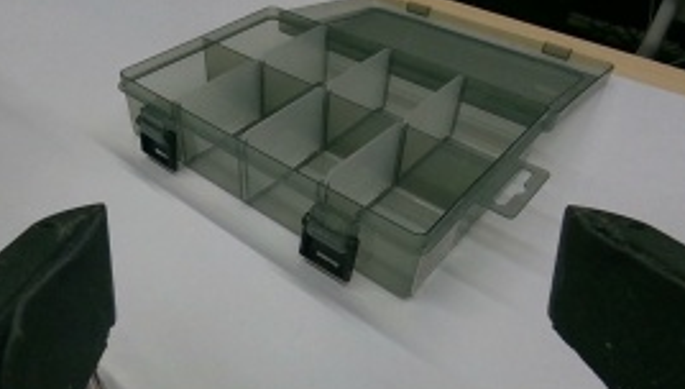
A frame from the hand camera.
Prompt: Give the 3D distance separating pixel 394,103 and the box at 343,136.
Response: Somewhere around 2.6 inches.

Prompt: is the box at 343,136 closer than 20 inches to the camera
Response: Yes

Prompt: Quick one: depth of pixel 650,262?
Response: Looks like 3.2 inches.

Prompt: Between pixel 535,246 and pixel 394,103, which is nearer the lens?
Response: Pixel 535,246 is closer.

Prompt: Camera distance of pixel 438,52?
Response: About 16.3 inches.

